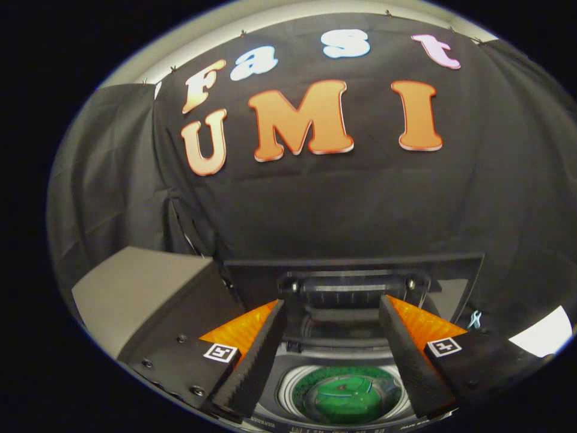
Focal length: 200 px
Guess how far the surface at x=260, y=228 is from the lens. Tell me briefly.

0.92 metres, roughly.

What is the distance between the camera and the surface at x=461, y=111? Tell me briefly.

Close to 0.40 metres.

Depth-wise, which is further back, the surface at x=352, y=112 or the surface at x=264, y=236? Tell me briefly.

My answer is the surface at x=264, y=236.

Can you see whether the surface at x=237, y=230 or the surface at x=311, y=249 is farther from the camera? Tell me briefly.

That would be the surface at x=237, y=230.

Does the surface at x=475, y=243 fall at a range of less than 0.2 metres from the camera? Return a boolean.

false

